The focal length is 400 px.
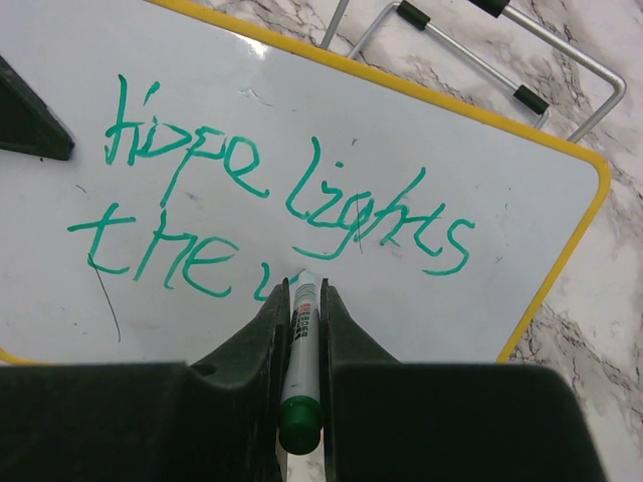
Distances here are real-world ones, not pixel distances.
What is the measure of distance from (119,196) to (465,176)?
168 mm

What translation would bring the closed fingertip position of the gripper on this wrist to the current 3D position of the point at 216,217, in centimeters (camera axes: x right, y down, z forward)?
(-4.7, -3.2, 4.6)

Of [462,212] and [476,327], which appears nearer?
[462,212]

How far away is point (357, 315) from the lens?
0.22m

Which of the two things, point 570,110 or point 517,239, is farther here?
point 570,110

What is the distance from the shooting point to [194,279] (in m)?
0.21

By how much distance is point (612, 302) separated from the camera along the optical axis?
0.29 meters

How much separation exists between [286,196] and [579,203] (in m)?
0.15

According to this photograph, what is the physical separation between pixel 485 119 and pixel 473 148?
0.045 feet

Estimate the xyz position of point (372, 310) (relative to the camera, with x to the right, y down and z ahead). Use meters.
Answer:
(0.027, 0.038, 0.220)

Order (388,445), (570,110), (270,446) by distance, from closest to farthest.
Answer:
(388,445)
(270,446)
(570,110)

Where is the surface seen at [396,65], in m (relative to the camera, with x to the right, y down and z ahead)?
(0.057, -0.140, 0.309)

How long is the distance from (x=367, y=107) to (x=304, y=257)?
80mm

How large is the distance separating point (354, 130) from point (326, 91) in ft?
0.07

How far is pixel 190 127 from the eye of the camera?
17.7cm

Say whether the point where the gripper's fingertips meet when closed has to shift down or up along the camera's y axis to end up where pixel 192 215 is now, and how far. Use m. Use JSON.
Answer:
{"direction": "up", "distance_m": 0.033}

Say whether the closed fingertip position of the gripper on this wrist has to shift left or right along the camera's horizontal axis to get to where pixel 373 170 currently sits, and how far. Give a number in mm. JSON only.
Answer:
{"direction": "right", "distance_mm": 30}

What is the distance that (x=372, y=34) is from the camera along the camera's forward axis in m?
0.31

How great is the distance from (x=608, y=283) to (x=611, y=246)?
2.9 centimetres

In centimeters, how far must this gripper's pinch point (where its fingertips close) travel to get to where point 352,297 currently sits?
7.1

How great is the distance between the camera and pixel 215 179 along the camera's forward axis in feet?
0.61

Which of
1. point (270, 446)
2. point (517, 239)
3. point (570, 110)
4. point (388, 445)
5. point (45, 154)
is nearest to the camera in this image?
point (388, 445)

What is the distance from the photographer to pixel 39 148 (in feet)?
0.56

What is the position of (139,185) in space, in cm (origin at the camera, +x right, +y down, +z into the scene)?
(-8.8, -2.7, 18.6)

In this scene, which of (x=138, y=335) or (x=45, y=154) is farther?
(x=138, y=335)

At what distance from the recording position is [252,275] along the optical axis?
0.684 feet

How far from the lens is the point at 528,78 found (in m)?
0.32
